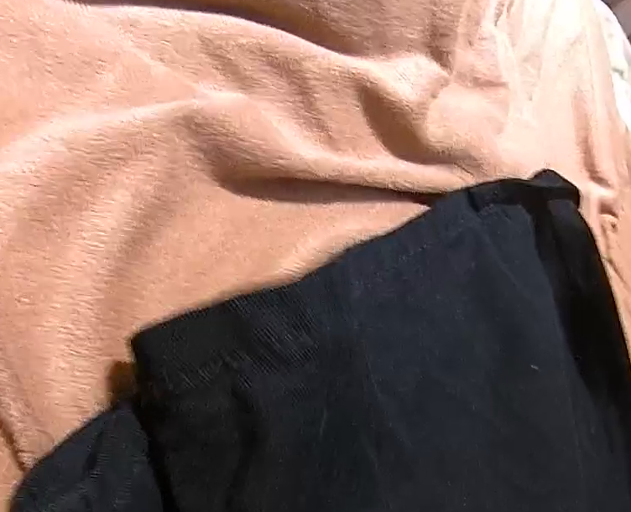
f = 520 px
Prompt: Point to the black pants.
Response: (448, 411)

